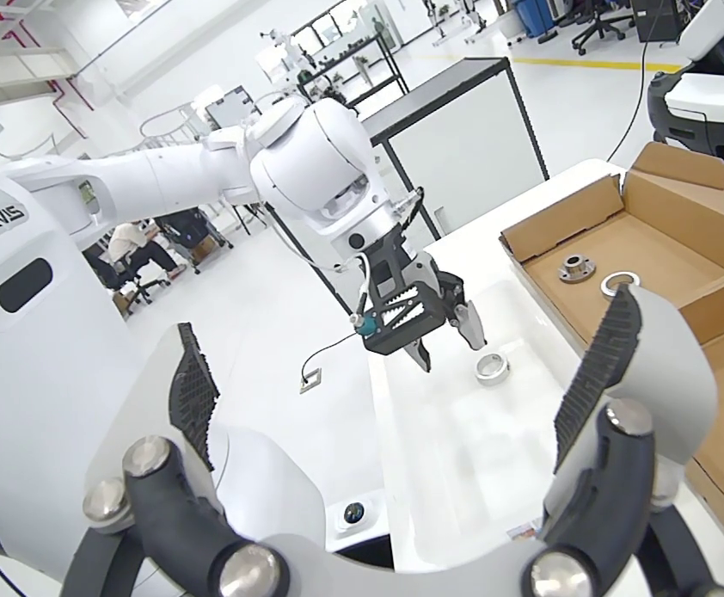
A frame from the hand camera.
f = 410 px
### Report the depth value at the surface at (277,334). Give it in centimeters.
295.1 cm

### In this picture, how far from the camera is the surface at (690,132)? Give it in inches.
59.9 in

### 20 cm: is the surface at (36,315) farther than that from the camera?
yes

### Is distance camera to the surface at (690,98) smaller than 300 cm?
yes

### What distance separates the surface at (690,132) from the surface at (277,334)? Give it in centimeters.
260.1 cm

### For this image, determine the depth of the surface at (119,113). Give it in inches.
251.6 in

